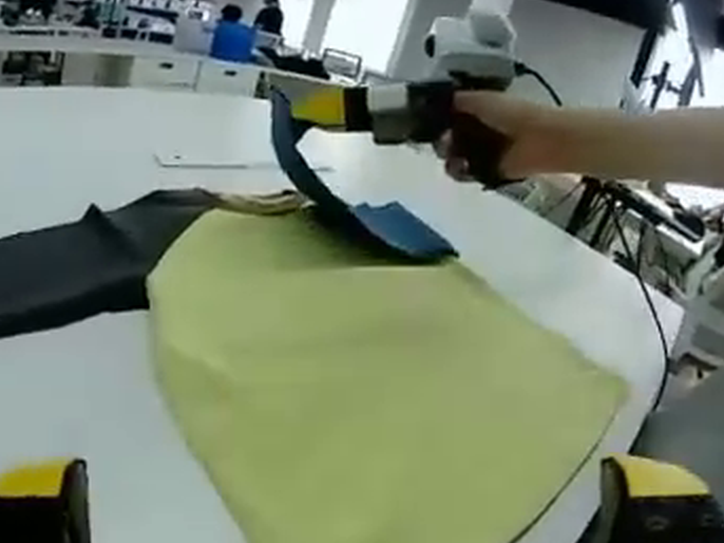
What's the distance from my viewpoint to the spot at (x=214, y=453)? Give it in centimetres. Just the number.

19.5

Estimate the camera's range to the spot at (x=216, y=522). Give it in centimetres. Just the number.

16.3

How far off is the spot at (x=632, y=132) from whoever took this picture? Give it in centimetres. Just the number.

29.6

How far is the spot at (x=659, y=512) from me, looking through this camera? Give it in centimetres. Just the number.

6.8

